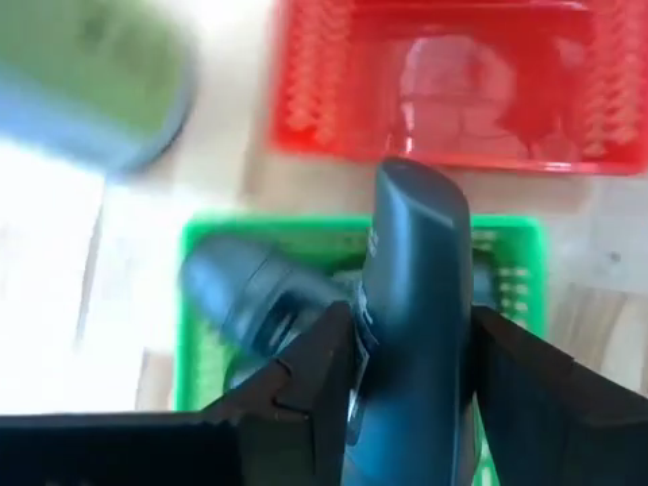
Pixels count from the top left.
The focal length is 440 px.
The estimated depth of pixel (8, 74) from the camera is 7 inches.
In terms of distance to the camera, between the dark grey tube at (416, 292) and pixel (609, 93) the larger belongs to pixel (609, 93).
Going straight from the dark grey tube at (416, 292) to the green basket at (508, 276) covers 4 inches.
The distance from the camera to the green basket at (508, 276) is 7 inches.
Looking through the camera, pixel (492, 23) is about 9 inches away.
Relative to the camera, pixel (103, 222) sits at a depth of 11 inches.
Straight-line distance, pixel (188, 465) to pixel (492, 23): 10 inches.
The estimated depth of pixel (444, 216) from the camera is 3 inches.
